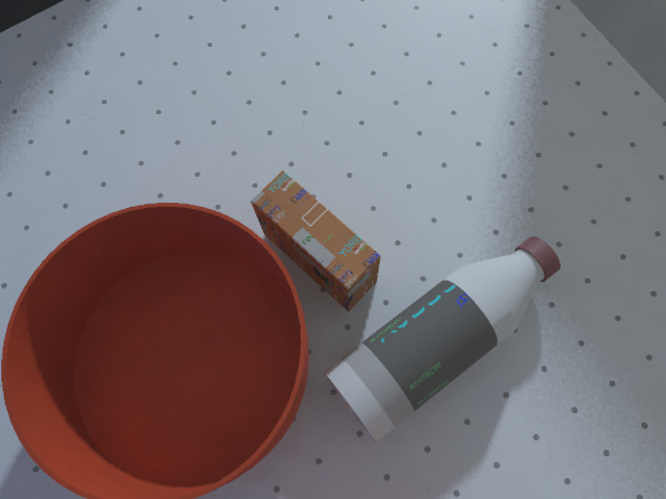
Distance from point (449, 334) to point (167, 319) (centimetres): 20.0
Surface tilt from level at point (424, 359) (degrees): 15
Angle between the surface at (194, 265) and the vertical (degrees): 90
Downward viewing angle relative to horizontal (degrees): 72
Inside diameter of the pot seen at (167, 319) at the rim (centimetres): 17.0
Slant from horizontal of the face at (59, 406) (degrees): 86
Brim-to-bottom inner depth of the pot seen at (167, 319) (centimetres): 8.2
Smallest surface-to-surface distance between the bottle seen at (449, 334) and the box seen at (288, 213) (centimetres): 2.7
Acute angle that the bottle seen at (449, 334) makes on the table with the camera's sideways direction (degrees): 37
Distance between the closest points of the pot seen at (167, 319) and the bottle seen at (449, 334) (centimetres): 1.0
